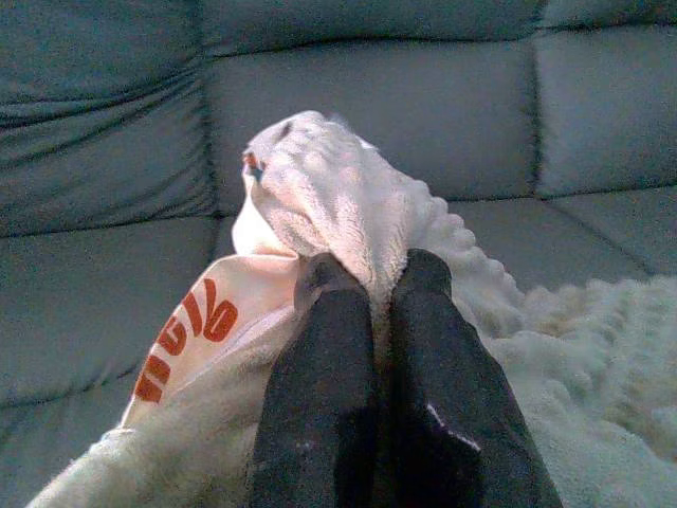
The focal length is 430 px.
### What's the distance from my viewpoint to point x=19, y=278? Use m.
Looking through the camera, point x=19, y=278 is about 0.509m away.

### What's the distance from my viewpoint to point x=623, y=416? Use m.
Looking through the camera, point x=623, y=416 is about 0.098m away.

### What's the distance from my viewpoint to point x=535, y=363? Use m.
Looking through the camera, point x=535, y=363 is about 0.102m away.

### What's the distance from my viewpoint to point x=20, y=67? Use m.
Looking through the camera, point x=20, y=67 is about 0.537m away.

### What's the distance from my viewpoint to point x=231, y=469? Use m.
Looking through the camera, point x=231, y=469 is about 0.070m away.

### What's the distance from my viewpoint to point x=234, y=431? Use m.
Looking through the camera, point x=234, y=431 is about 0.075m away.

